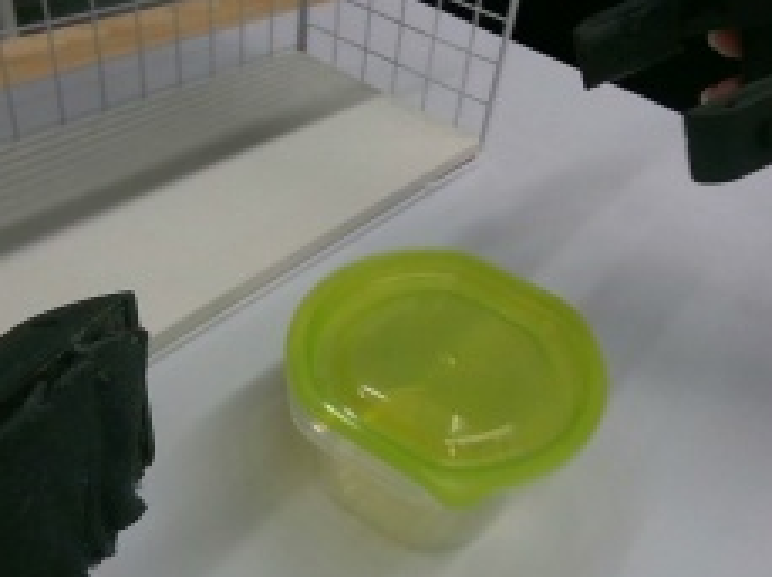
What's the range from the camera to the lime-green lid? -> Somewhere near 0.248 m.
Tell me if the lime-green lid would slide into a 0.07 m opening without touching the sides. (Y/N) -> N.
